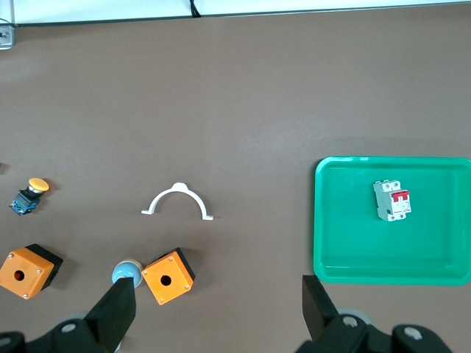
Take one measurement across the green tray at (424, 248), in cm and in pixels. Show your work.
Actual size ≈ 26.0 cm
Edge pixels: (391, 283), (393, 157)
Size in pixels = sqrt((393 - 391)^2 + (283 - 157)^2) = 126 px
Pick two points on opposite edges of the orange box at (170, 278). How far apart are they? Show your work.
Actual size ≈ 8.4 cm
Edge pixels: (159, 258), (179, 295)
Size in pixels = sqrt((179 - 159)^2 + (295 - 258)^2) = 42 px
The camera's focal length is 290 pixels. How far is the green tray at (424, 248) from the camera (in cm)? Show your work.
Distance = focal length * actual size / size in pixels = 290 * 26.0 / 126 = 59.8 cm
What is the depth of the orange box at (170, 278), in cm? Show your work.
Distance = focal length * actual size / size in pixels = 290 * 8.4 / 42 = 58.0 cm
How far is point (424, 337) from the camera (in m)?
0.092
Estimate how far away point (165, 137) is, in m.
0.612
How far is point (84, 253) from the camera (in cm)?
62.6
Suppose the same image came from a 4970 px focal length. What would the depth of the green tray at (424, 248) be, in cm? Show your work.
Distance = focal length * actual size / size in pixels = 4970 * 26.0 / 126 = 1025.6 cm
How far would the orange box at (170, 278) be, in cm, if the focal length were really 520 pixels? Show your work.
Distance = focal length * actual size / size in pixels = 520 * 8.4 / 42 = 104.0 cm
